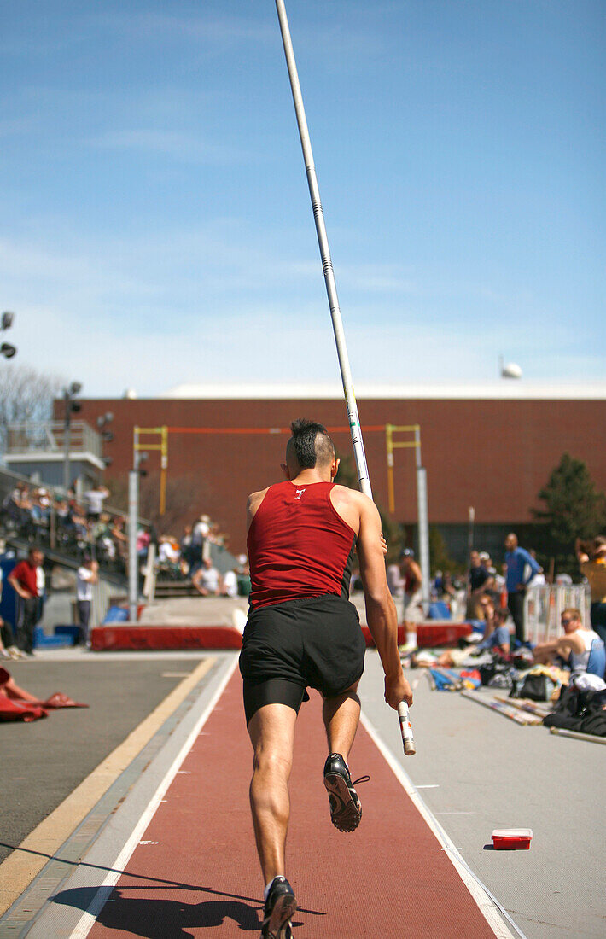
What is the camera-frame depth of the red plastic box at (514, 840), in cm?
482.0
